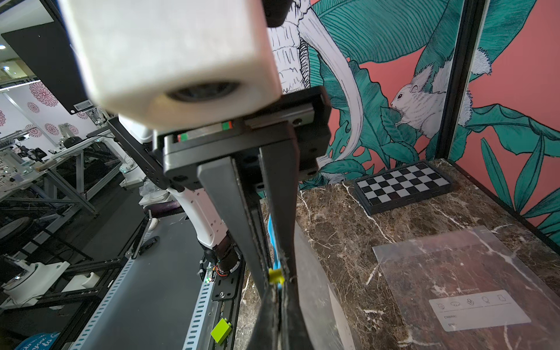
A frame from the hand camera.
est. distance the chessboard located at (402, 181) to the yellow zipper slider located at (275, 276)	26 inches
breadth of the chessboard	5 inches
